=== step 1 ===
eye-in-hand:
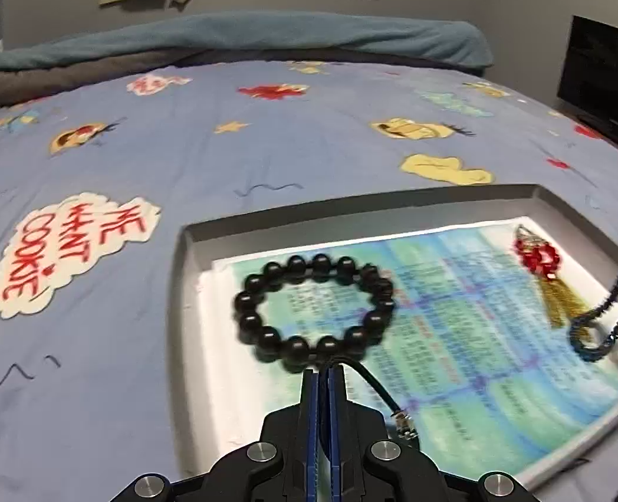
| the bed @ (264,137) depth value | 423 mm. |
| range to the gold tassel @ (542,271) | 230 mm. |
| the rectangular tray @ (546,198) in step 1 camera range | 269 mm. |
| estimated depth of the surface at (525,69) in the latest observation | 1573 mm. |
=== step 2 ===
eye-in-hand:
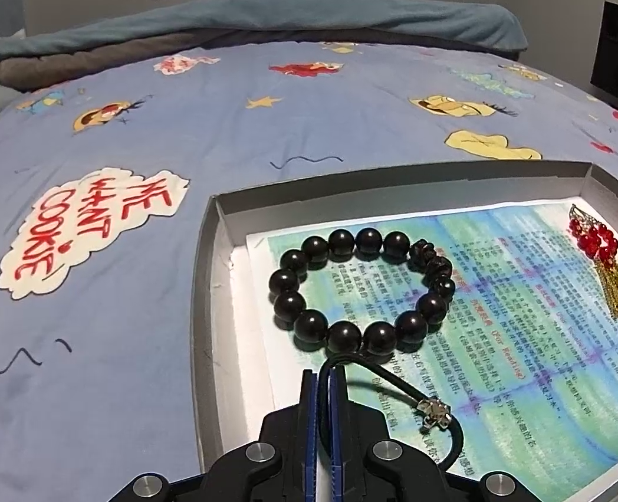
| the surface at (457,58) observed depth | 757 mm. |
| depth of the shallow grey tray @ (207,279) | 152 mm. |
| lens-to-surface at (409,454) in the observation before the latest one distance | 68 mm. |
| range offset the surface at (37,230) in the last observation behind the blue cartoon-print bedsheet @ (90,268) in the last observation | 33 mm. |
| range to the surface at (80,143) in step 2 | 371 mm. |
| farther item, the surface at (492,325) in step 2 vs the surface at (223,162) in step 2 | The surface at (223,162) in step 2. |
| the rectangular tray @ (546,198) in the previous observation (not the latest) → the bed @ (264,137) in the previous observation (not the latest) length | 315 mm. |
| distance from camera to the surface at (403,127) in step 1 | 477 mm. |
